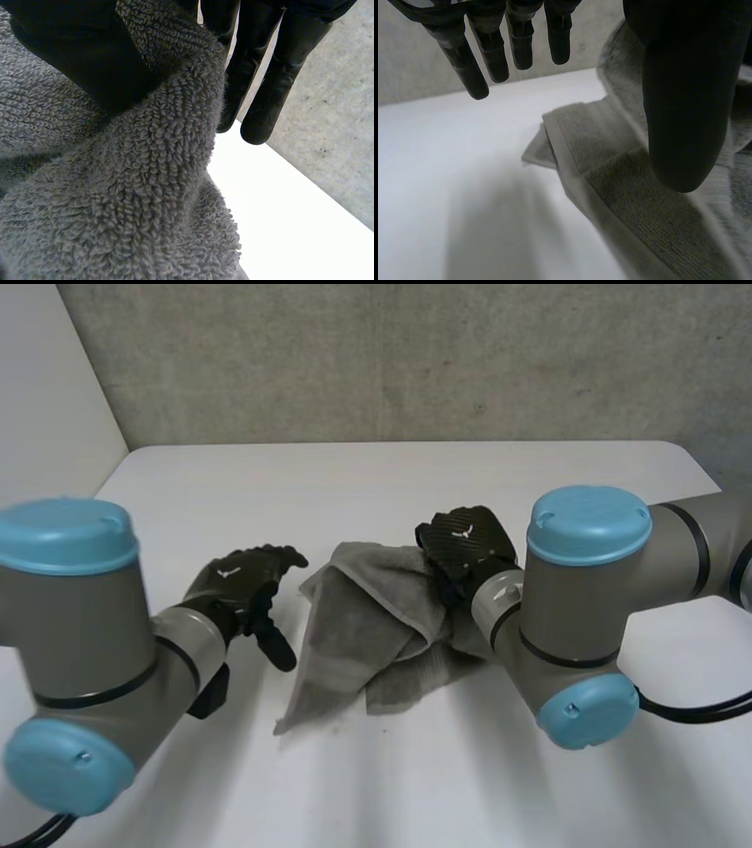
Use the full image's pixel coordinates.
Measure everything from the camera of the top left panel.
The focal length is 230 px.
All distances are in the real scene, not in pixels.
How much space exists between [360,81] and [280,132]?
0.664ft

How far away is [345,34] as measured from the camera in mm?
502

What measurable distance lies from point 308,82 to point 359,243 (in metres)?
0.36

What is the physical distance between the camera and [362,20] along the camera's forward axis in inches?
19.06

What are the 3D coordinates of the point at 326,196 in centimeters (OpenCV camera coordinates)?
(33.2, 13.7, 53.5)

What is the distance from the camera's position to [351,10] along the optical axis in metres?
0.49

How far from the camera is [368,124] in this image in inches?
19.57

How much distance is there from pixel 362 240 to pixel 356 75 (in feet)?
1.14

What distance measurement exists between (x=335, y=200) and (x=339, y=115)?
20.3cm

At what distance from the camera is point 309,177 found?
1.875 feet

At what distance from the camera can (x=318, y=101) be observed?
1.784 feet

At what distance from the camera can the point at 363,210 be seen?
1.703 feet

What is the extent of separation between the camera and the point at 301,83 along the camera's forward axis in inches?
22.02

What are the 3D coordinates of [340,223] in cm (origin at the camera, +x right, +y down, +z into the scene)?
(31.8, 17.4, 46.4)
